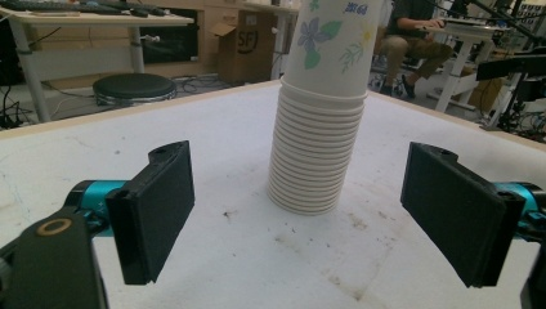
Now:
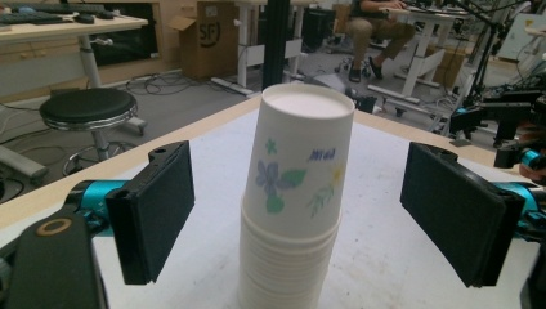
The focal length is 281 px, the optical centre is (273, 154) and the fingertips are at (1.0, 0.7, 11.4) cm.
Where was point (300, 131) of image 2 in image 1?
out of view
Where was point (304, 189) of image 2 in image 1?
[338, 42]
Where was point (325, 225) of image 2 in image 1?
[353, 87]
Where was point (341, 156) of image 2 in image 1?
[372, 18]
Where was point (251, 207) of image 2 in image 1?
[292, 70]
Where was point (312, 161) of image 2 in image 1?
[347, 13]
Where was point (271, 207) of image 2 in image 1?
[308, 63]
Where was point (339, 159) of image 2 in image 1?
[370, 19]
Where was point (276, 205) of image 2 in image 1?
[313, 59]
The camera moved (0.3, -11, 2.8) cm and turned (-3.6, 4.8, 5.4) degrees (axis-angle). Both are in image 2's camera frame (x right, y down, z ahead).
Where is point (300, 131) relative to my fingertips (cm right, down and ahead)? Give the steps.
In image 1: out of view, so can't triangulate
Estimated depth ≈ 14.2 cm
Right of the camera = (x - centre x) × depth / focal length = (300 - 273) × 14.2 / 281 = 1.4 cm
Down from the camera = (y - centre y) × depth / focal length = (131 - 154) × 14.2 / 281 = -1.2 cm
Offset = (right, down, depth) - fingertips = (1.4, -1.2, 14.2) - (1.0, 0.7, 11.4) = (0.4, -1.9, 2.8) cm
Would the fingertips close on that exact spot? no
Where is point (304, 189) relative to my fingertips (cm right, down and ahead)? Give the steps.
In image 1: (338, 42)
Lens distortion: small
Without the rotation = (338, 42) rotated by (3.6, -4.8, -5.4) degrees = (303, 18)
Disparity in y = 18 - 189 = -171 px
Pixels from centre = 18 - 154 = -136 px
Depth = (focal length × move down - pixels from centre × move ahead) / disparity = (281 × (-11) - (-136) × 2.8) / (-171) = (-3091 - (-380.8)) / (-171) = -2710.2 / (-171) = 15.8 cm
Right of the camera = (x - centre x) × depth / focal length = (304 - 273) × 15.8 / 281 = 1.7 cm
Down from the camera = (y - centre y) × depth / focal length = (189 - 154) × 15.8 / 281 = 2.0 cm
Offset = (right, down, depth) - fingertips = (1.7, 2.0, 15.8) - (1.0, 0.7, 11.4) = (0.7, 1.3, 4.4) cm
Would the fingertips close on that exact spot? no
